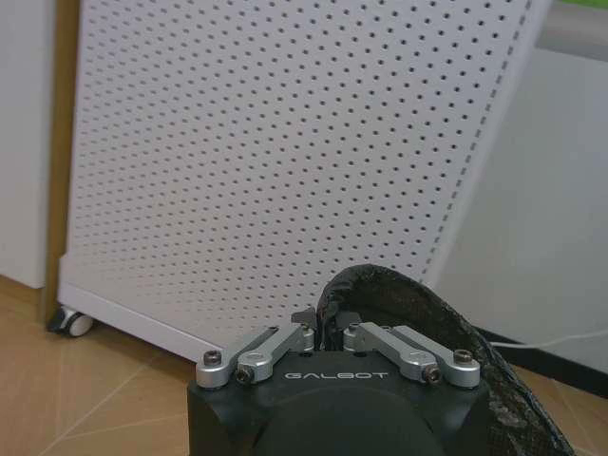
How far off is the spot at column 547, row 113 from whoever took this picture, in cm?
77.9 cm

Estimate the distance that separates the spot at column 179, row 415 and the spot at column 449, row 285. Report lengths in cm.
67.5 cm

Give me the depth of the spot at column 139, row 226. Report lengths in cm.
53.4 cm

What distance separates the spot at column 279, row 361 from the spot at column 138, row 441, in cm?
43.6 cm

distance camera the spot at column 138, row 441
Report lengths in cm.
48.5 cm

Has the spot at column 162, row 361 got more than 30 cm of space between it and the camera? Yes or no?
yes

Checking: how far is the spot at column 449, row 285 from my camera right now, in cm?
92.3 cm

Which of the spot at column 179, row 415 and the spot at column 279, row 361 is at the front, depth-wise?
the spot at column 279, row 361

